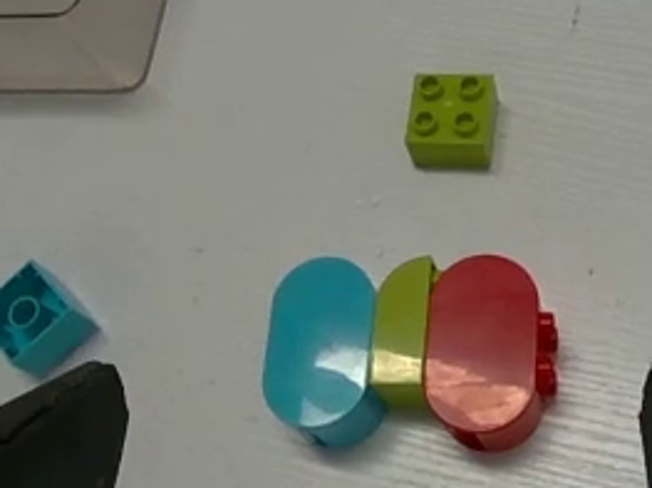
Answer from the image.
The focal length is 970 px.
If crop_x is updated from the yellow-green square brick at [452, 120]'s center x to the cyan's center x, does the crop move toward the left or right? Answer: left
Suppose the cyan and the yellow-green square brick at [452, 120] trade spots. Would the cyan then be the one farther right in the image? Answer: yes
